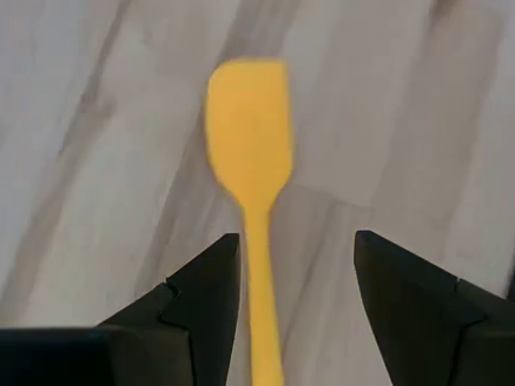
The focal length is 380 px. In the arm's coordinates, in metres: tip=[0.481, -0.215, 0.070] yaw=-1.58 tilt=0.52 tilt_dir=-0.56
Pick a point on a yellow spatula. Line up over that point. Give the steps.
Yellow spatula: pixel (251, 150)
Spot straight below the gripper: (242, 233)
Gap right in the image ≈ 0.003 m
Gap up in the image ≈ 0.036 m
Image right, in the arm's axes = (cos(yaw), sin(yaw)) = (cos(-1.58), sin(-1.58)) = (-0.009, -1.000)
Image up, in the arm's axes = (-sin(yaw), cos(yaw)) = (1.000, -0.009)
Move = gap right * image right + gap up * image up = 0.003 * (-0.009, -1.000) + 0.036 * (1.000, -0.009) = (0.036, -0.003) m
Target = tip + move = (0.481, -0.215) + (0.036, -0.003) = (0.517, -0.218) m
Length of the move = sqrt(0.036^2 + (-0.003)^2) = 0.036 m
Lined up before the move (within 0.02 m)? 0.036 >= 0.02, so no
